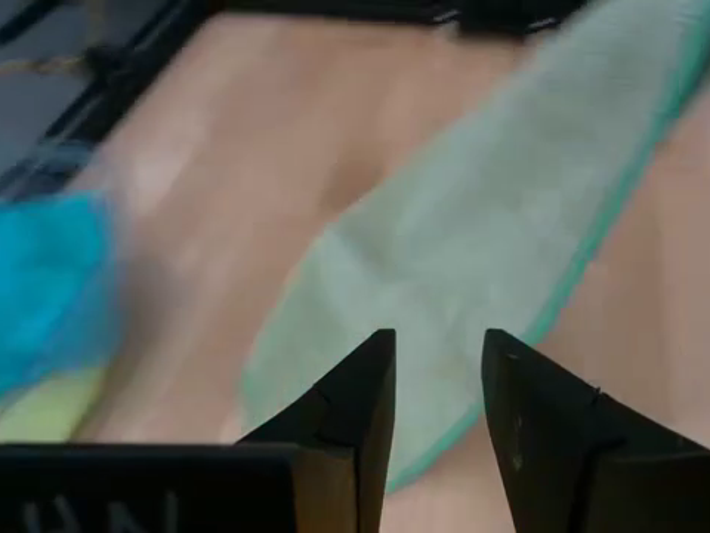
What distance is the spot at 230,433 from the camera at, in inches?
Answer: 12.2 in
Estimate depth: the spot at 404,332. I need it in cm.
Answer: 33.0 cm
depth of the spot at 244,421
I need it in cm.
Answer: 31.4 cm
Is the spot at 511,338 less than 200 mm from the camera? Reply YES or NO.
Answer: YES
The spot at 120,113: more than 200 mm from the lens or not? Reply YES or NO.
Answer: YES
